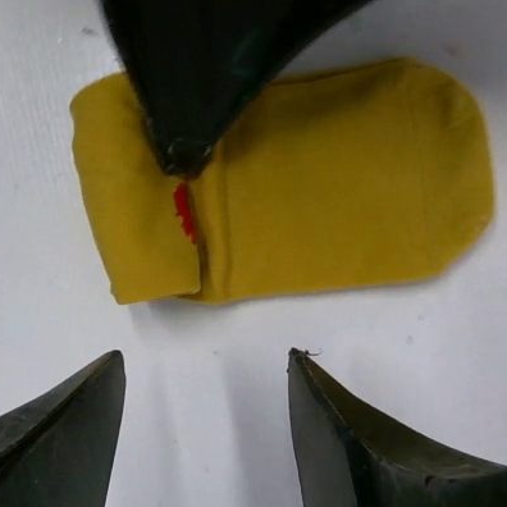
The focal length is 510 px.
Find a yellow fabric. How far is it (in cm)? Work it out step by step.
Position in the image: (348, 179)
Opposite edges: (82, 193), (491, 170)
Apparent size = sqrt((491 - 82)^2 + (193 - 170)^2) = 410 px
Physical size ≈ 15.5 cm
Distance from the camera = focal length * physical size / apparent size = 510 * 15.5 / 410 = 19.3 cm
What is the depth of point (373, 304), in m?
0.206
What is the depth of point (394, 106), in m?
0.192
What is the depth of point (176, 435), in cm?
22.8
